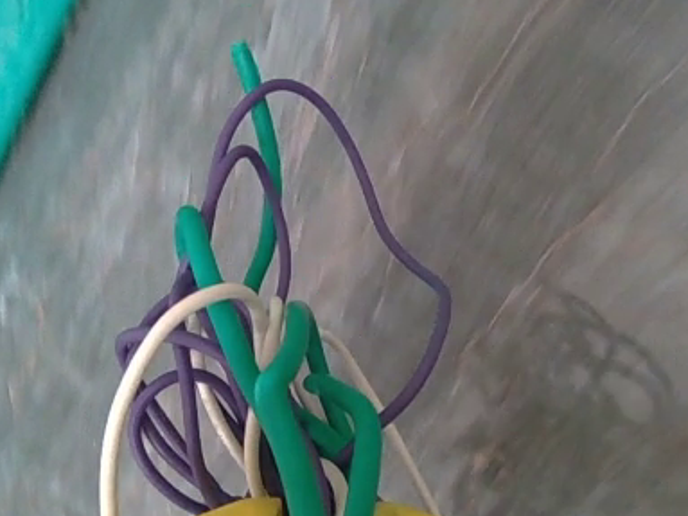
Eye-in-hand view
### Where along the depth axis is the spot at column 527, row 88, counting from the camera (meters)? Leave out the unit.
0.141

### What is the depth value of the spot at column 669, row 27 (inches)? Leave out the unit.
5.0

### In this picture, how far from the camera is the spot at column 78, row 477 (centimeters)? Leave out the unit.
21.3

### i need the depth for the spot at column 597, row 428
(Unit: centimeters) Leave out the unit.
12.8

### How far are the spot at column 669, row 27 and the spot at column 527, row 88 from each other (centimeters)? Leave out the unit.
2.7

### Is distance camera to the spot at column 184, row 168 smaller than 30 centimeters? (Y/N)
Y

